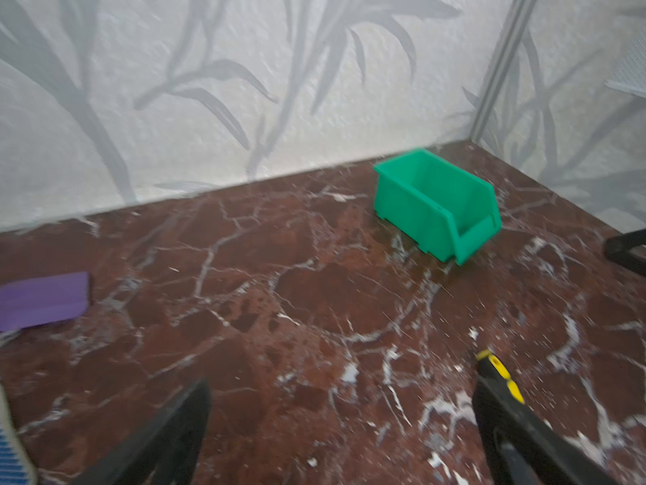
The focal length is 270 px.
Need the farther of the spot at pixel [478, 400] and the spot at pixel [77, 460] from the camera.
Answer:
The spot at pixel [77, 460]
Estimate the distance that separates the spot at pixel [641, 298] and the spot at pixel [77, 460]. Use centimetres.
Answer:
About 66.9 cm
Which has the larger distance to the camera, the spot at pixel [190, 219] or the spot at pixel [429, 460]?
Answer:
The spot at pixel [190, 219]
Range to the spot at pixel [641, 298]? Use centimetres.
Answer:
About 35.6 cm
how far away is the spot at pixel [36, 389] from the camera in this shot
Use centimetres.
Answer:
About 27.1 cm
How far does the spot at pixel [58, 365] lie from the point of view of this shot? Use centimetres.
Answer:
About 28.6 cm
How much is the distance from the spot at pixel [58, 365] to the spot at pixel [478, 400]? Use centimetres.
Answer:
About 37.3 cm
